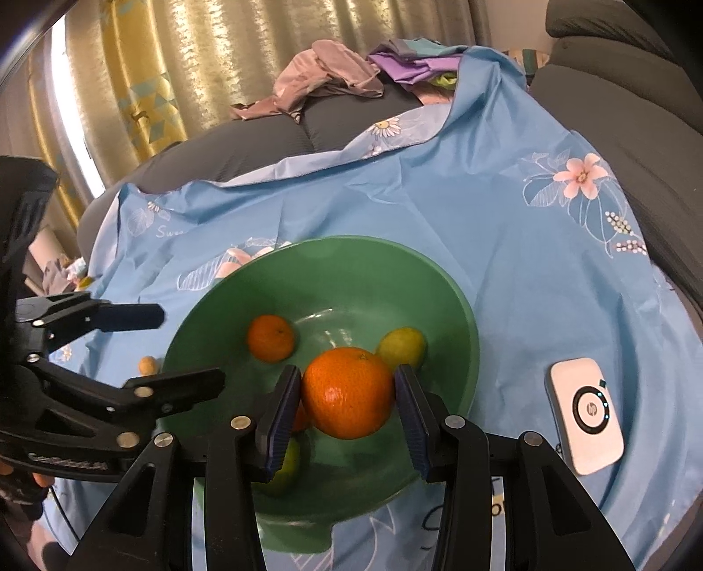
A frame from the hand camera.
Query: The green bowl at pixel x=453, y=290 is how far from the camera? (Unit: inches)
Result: I'd estimate 5.9 inches.
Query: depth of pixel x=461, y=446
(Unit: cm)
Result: Roughly 6.5 centimetres.
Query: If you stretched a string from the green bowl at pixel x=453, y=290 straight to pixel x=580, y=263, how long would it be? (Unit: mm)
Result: About 253 millimetres.
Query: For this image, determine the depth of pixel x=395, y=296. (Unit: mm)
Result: 213 millimetres, roughly.
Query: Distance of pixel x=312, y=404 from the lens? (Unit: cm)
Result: Estimated at 10.9 centimetres.
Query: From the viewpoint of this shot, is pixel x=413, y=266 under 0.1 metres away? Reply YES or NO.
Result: NO.
